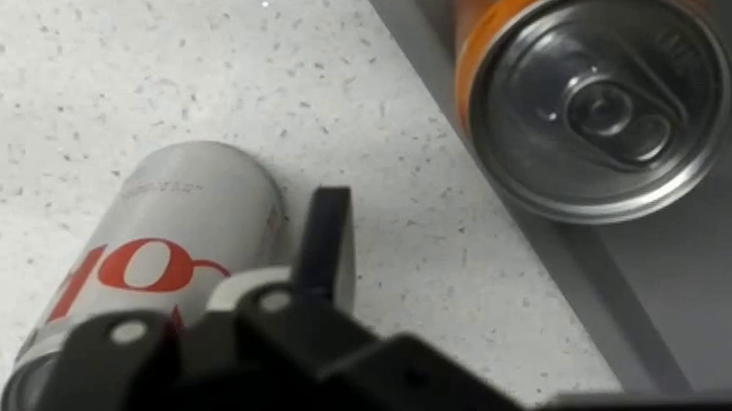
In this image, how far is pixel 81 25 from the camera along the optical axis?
0.902ft

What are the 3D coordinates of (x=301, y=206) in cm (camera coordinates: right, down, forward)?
(-2.3, 0.0, 30.8)

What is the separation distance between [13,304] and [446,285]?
0.171 m

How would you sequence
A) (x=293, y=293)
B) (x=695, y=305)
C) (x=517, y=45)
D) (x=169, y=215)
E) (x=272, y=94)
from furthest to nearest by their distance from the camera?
(x=695, y=305)
(x=272, y=94)
(x=169, y=215)
(x=517, y=45)
(x=293, y=293)

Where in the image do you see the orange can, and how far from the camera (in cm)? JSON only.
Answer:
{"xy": [593, 65], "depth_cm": 15.7}

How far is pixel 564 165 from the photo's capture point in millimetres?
170

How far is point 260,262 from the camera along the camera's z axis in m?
0.272

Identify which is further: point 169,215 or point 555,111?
point 169,215

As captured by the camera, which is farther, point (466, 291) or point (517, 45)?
point (466, 291)

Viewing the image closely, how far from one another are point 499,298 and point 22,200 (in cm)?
18.2

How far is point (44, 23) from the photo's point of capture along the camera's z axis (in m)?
0.275

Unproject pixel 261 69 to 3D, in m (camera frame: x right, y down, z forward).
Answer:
(-0.035, -0.046, 0.279)

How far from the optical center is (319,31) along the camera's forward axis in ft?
0.885

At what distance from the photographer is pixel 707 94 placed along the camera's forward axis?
15.8cm

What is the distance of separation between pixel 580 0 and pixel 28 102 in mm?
211

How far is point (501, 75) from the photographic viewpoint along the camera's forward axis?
160 mm

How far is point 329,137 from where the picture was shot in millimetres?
291

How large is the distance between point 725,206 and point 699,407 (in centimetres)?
21.9
